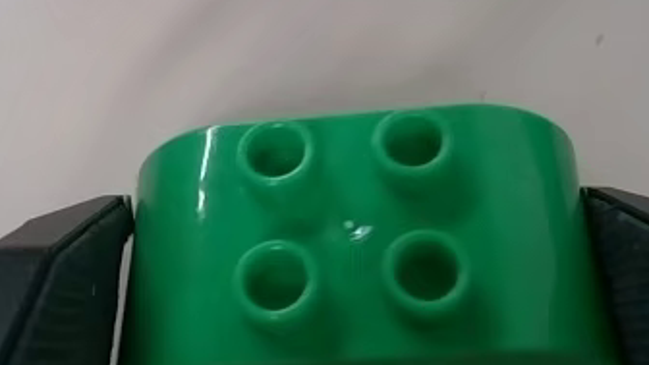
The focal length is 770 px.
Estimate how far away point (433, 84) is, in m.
0.131
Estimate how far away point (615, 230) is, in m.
0.089
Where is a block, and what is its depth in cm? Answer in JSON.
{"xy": [381, 253], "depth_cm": 8.4}
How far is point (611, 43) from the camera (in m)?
0.132
